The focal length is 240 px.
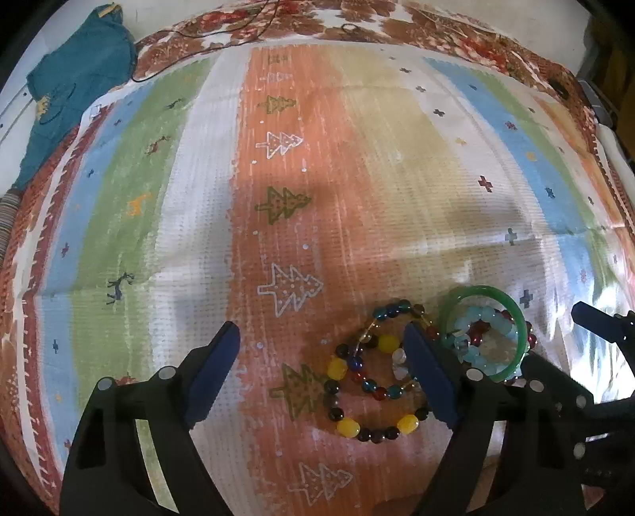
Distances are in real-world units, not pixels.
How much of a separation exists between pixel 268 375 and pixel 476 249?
17.9 cm

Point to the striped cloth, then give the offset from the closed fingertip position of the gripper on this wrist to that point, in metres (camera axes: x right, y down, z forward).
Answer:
(278, 178), offset (-0.036, -0.103, 0.059)

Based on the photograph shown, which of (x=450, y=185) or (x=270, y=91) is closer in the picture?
(x=450, y=185)

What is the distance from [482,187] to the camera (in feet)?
0.63

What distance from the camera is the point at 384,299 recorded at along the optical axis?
0.517 feet

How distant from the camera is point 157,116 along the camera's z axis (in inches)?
8.96

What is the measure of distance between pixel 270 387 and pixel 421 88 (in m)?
0.38

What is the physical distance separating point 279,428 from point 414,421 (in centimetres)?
8.7

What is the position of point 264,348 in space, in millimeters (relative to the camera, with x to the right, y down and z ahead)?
(-36, 54, 144)

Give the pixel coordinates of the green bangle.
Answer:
(490, 329)

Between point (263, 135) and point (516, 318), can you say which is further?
point (263, 135)

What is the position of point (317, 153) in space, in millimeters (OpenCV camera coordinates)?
(-4, -96, 200)

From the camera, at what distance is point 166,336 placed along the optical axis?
0.14 metres

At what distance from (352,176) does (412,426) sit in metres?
0.19

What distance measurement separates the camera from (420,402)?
0.13m

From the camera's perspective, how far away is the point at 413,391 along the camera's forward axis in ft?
0.45

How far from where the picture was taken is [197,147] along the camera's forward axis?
0.659 feet

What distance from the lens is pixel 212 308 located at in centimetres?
15.0

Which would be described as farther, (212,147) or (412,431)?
(212,147)

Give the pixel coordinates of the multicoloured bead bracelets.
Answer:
(371, 377)
